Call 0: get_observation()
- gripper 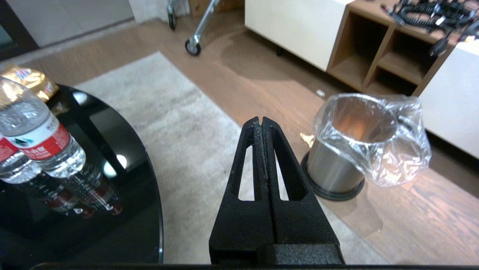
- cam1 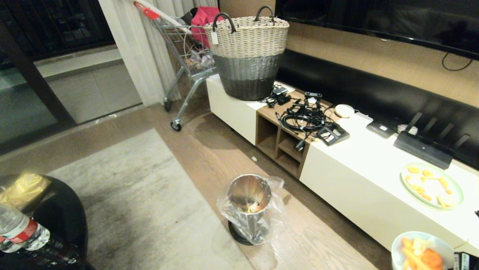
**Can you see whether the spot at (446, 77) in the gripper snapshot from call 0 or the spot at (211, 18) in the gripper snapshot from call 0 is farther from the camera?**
The spot at (211, 18) in the gripper snapshot from call 0

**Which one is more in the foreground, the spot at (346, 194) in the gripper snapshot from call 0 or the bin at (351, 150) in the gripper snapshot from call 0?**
The bin at (351, 150) in the gripper snapshot from call 0

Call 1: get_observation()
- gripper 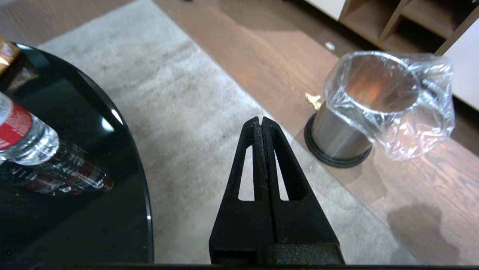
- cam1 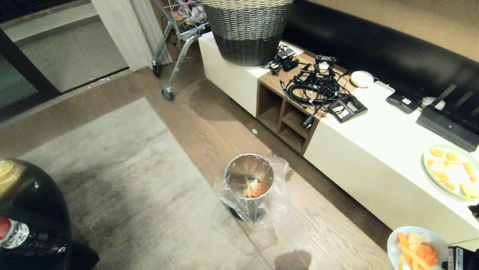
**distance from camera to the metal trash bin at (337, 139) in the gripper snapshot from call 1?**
74.2 centimetres

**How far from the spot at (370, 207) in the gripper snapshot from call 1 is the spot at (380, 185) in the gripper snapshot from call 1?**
8.6 centimetres

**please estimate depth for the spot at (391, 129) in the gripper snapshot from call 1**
55.8 centimetres

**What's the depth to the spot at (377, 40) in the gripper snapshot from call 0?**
119.6 centimetres

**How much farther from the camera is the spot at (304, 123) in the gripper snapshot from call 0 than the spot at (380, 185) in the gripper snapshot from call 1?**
32.4 centimetres

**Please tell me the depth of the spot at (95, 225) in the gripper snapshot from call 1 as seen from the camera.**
32.8 centimetres

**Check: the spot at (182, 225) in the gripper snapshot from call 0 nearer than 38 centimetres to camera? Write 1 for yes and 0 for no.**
0

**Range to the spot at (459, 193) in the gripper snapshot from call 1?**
77.3 centimetres

